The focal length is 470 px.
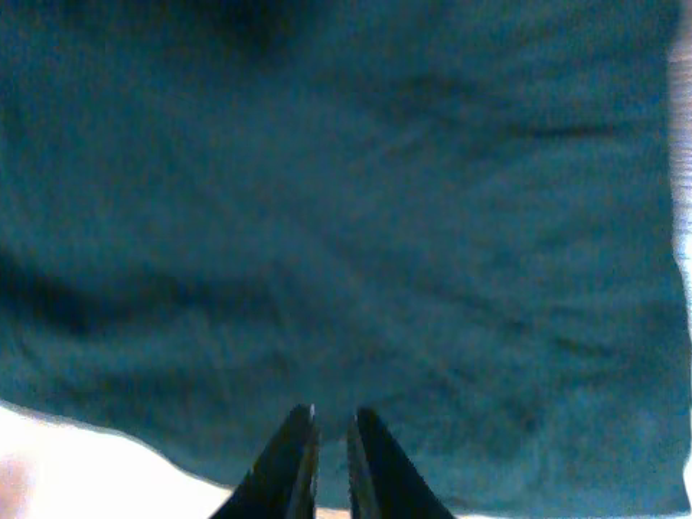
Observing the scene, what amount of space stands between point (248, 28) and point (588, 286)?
0.537 ft

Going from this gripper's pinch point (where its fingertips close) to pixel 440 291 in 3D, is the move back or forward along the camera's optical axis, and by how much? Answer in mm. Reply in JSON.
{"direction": "forward", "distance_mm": 104}

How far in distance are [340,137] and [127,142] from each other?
0.103 metres

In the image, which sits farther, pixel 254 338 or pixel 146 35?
pixel 254 338

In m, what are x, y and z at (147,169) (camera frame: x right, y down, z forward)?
(-0.093, -0.042, 0.216)

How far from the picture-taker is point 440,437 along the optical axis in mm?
220

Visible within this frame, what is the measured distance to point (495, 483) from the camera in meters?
0.218

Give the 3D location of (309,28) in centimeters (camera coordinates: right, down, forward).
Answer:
(-1.4, -8.6, 17.3)

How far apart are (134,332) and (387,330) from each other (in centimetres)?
13.8

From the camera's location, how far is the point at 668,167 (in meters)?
0.160

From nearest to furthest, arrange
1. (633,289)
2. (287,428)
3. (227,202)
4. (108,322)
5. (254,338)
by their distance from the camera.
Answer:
(287,428) → (633,289) → (227,202) → (254,338) → (108,322)

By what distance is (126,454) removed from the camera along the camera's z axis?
0.972ft

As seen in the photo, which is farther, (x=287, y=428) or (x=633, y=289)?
(x=633, y=289)

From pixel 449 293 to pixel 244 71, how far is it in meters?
0.123

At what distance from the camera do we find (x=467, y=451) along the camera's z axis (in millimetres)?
218

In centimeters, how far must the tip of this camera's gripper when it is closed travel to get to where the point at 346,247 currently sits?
11.6

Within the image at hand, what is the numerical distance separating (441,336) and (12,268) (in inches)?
9.44

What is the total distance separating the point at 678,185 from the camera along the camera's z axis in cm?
16.2

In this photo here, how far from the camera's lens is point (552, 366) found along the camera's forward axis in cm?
19.5

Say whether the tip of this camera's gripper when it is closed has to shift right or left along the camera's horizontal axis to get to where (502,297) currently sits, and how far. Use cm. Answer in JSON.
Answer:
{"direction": "right", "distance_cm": 6.7}

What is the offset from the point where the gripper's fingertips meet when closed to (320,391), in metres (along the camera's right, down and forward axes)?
(-0.009, 0.031, 0.136)

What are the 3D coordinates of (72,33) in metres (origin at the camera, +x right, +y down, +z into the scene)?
(-0.119, -0.098, 0.198)

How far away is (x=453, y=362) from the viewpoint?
0.209 meters

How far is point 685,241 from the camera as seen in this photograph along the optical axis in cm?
16.6

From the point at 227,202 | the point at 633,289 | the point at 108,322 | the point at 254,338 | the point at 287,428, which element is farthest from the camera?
the point at 108,322

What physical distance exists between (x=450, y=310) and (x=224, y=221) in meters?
0.109
